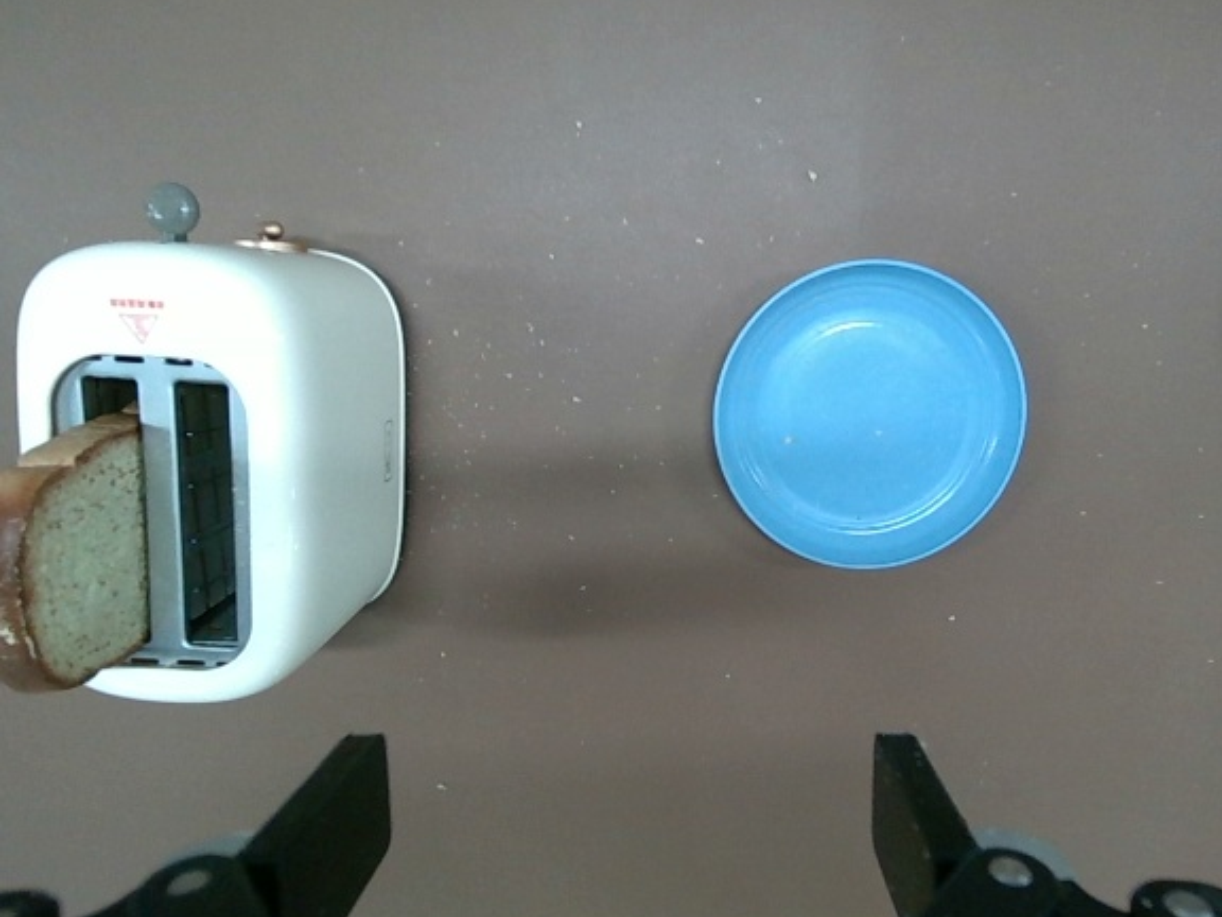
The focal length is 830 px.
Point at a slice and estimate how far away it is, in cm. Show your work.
Position in the image: (73, 499)
Edge pixels: (74, 429), (74, 686)
Apparent span = 686 - 429 = 257 px
Physical span ≈ 10.9 cm
Distance from the camera = focal length · physical span / apparent span = 830 · 10.9 / 257 = 35.2 cm
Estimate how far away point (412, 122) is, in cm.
50.5
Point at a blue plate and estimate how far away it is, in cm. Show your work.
Position in the image: (870, 414)
Edge pixels: (758, 525), (981, 301)
Apparent span = √((981 - 758)² + (525 - 301)²) = 316 px
Physical span ≈ 19.9 cm
Distance from the camera = focal length · physical span / apparent span = 830 · 19.9 / 316 = 52.3 cm
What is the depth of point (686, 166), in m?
0.514
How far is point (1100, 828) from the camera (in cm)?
60.3
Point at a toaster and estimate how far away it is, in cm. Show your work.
Position in the image: (257, 351)
Edge pixels: (211, 245), (211, 699)
Apparent span = 699 - 245 = 454 px
Physical span ≈ 21.7 cm
Distance from the camera = focal length · physical span / apparent span = 830 · 21.7 / 454 = 39.7 cm
